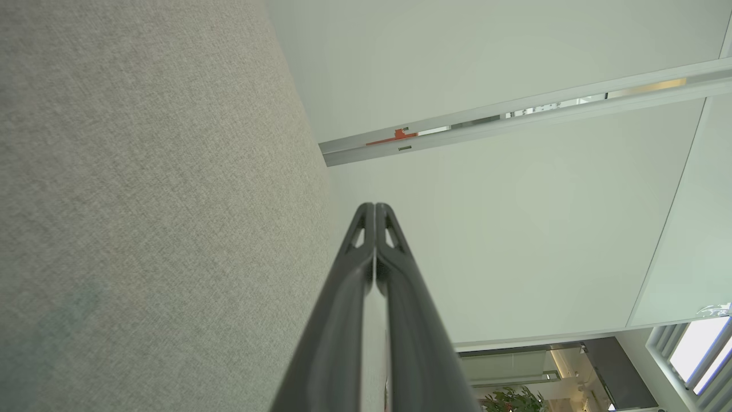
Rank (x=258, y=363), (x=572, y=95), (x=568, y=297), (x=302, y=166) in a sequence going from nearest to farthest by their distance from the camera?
1. (x=258, y=363)
2. (x=302, y=166)
3. (x=572, y=95)
4. (x=568, y=297)

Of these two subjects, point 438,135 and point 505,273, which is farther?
point 505,273

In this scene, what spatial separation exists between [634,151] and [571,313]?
0.642 metres

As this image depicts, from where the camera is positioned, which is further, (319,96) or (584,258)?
(584,258)

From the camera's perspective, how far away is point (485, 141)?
0.721 m

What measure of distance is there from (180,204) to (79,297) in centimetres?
7.0

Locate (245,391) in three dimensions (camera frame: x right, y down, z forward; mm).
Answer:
(-90, 147, 205)

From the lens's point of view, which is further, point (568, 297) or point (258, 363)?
point (568, 297)

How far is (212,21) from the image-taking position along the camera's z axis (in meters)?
0.235

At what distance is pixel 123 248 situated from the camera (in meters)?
0.141

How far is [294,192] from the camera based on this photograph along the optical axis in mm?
322

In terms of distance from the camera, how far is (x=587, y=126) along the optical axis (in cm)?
67.1

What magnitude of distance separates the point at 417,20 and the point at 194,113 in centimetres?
56.5

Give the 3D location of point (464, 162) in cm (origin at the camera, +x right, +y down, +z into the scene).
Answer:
(27.0, -9.4, 75.9)

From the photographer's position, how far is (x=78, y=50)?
131 mm

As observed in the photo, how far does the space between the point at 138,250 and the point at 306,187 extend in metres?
0.217

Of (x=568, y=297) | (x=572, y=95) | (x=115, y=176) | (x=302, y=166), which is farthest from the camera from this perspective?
(x=568, y=297)

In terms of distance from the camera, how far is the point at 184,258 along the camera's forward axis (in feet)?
0.568

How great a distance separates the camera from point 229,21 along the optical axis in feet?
0.852

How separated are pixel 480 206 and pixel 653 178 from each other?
457mm

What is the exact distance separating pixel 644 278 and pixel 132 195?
1328 mm

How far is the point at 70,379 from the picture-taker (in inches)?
4.43

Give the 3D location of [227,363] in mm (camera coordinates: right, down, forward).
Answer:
(-98, 118, 193)
